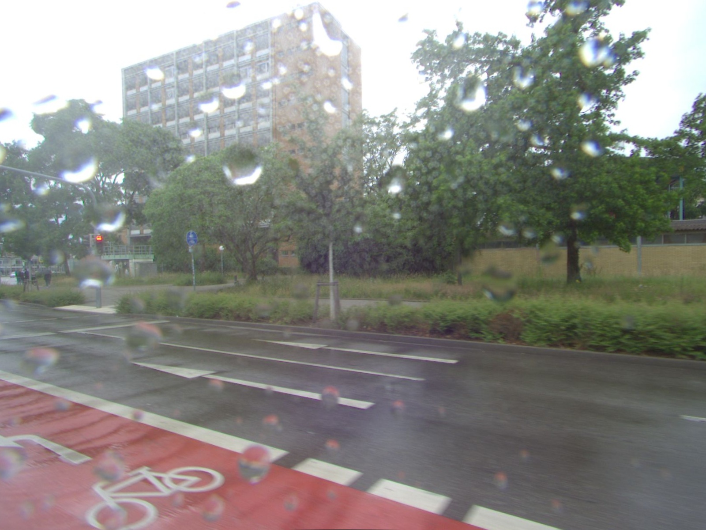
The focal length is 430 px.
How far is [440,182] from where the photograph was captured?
1390cm

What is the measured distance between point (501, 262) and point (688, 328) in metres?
21.3

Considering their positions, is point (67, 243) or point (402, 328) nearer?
point (402, 328)

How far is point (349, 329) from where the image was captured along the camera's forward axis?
35.6ft

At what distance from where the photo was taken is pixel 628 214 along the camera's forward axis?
1559 centimetres

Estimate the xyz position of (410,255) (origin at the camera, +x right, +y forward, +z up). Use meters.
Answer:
(3.89, 29.38, 0.62)

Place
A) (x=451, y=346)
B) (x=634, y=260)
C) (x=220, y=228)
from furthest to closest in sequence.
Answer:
1. (x=634, y=260)
2. (x=220, y=228)
3. (x=451, y=346)

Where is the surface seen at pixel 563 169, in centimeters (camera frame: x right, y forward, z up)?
(765, 1601, 332)

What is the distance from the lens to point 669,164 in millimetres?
16207

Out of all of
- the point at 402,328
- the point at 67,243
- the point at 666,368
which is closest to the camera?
the point at 666,368

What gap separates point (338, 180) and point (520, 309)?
5561 millimetres

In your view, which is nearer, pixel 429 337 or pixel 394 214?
pixel 429 337

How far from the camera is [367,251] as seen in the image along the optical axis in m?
29.3

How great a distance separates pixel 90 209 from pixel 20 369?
50.6 m

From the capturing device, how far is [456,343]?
29.7 feet

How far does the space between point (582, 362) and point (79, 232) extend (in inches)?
1973

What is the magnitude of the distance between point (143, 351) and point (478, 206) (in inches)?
433

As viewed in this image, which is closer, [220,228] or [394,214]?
[220,228]

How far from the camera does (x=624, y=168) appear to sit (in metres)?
15.8

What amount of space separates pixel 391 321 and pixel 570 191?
982cm

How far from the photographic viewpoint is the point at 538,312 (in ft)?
28.9

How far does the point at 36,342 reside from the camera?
9.33m

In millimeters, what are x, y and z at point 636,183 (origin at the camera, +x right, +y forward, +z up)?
(10132, 15805, 2783)
